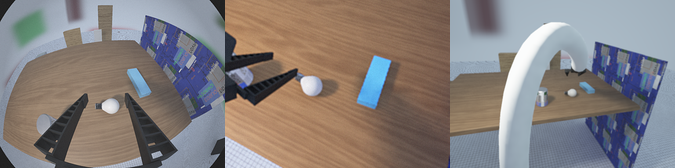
Which of the bulb at pixel (108, 106) and the block at pixel (138, 82) is the camera farther from? Reply in plain English.
Answer:
the block
Is the can at pixel (44, 123) more distant from the camera than 0.08m? (yes/no)
Answer:
yes
Checking: how far is the spot at (194, 98) from my camera right now? [metres] Reply in plain English.
Answer:
Maybe 0.297m.
how far is the spot at (104, 42) from the can at pixel (44, 123) in real life
[metres] Reply in plain English.
Answer:
Close to 0.749m.
Of the spot at (176, 50) and the spot at (108, 20), which sits deeper in the scene? Reply in plain English.
Answer:
The spot at (108, 20) is further.
Is the spot at (104, 42) nearer the camera than the spot at (64, 109), or is it the reverse? Reply in plain English.
Answer:
the spot at (64, 109)
